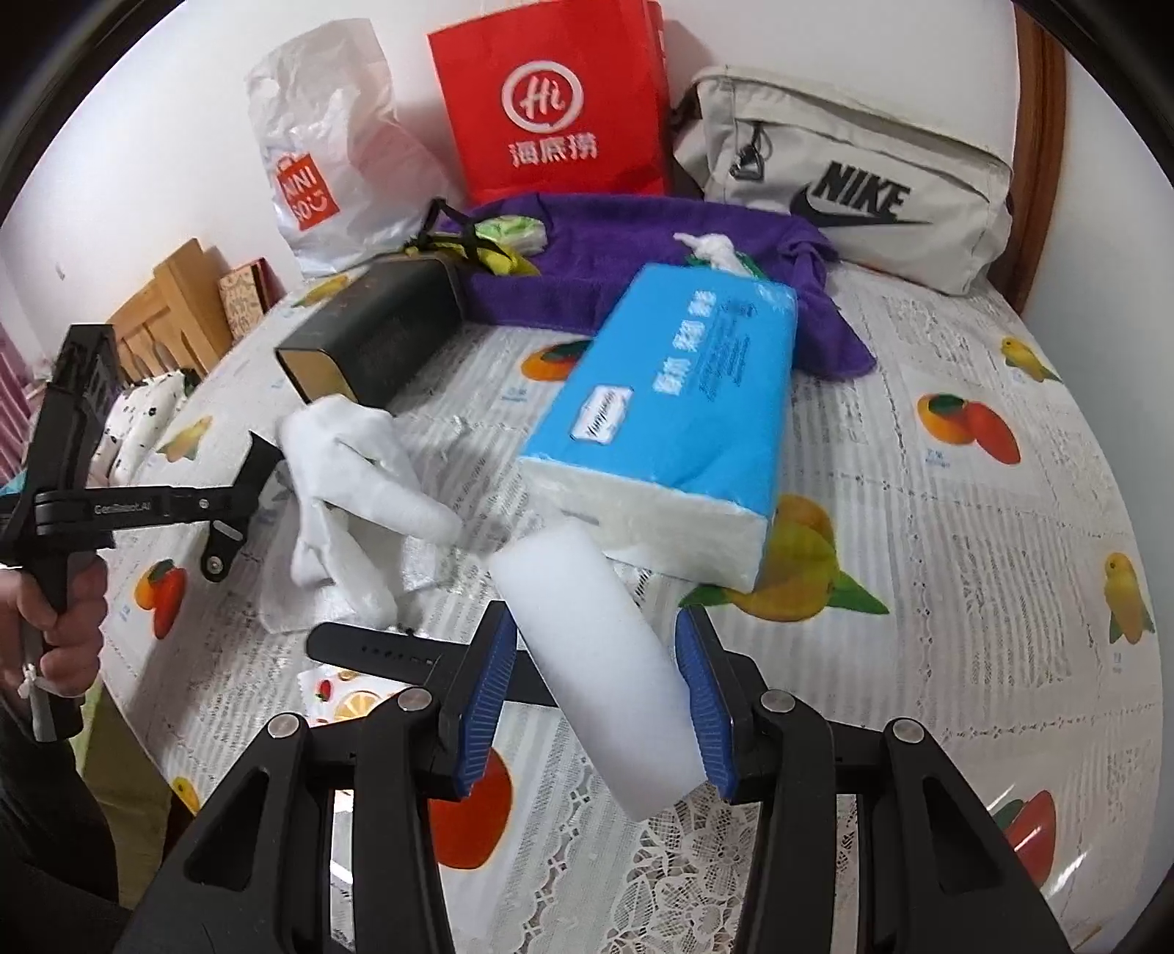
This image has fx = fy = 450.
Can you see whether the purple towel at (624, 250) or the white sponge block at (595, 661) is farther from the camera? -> The purple towel
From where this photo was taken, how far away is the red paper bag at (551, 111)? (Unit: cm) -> 33.5 centimeters
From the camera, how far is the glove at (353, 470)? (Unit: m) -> 0.172 meters
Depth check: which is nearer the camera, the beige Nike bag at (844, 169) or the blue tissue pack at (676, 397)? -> The blue tissue pack
